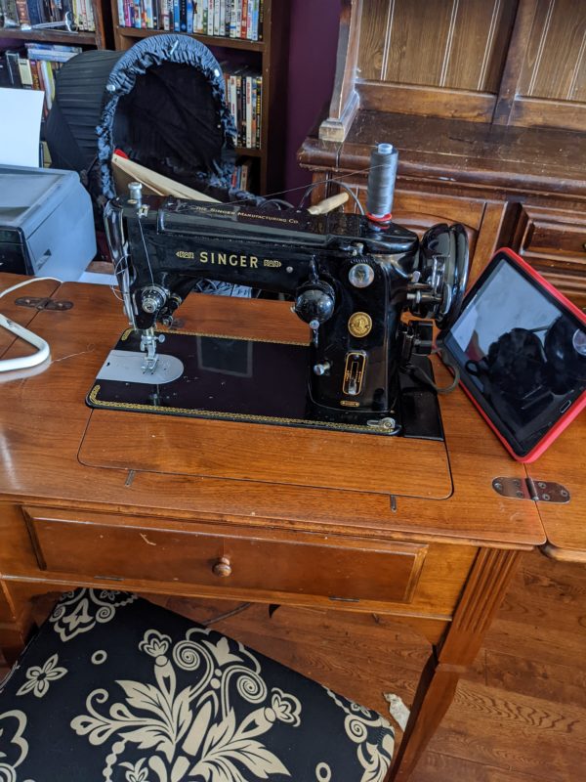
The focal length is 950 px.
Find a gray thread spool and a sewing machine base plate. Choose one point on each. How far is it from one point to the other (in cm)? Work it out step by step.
Gray thread spool: pixel (382, 181), depth ≈ 99.6 cm
Sewing machine base plate: pixel (248, 386), depth ≈ 110.9 cm
Offset in the image plane ≈ 26.0 cm
Depth offset = 110.9 - 99.6 = 11.3 cm
Distance = sqrt(offset in the image plane^2 + depth offset^2) = sqrt(26.0^2 + 11.3^2) = 28.3 cm
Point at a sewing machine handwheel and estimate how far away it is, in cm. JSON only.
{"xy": [449, 276], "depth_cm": 100.6}
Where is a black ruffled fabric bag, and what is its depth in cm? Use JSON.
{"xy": [146, 115], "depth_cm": 174.1}
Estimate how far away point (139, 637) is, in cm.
110.5
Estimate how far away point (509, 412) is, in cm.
105.7
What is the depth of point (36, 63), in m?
2.064
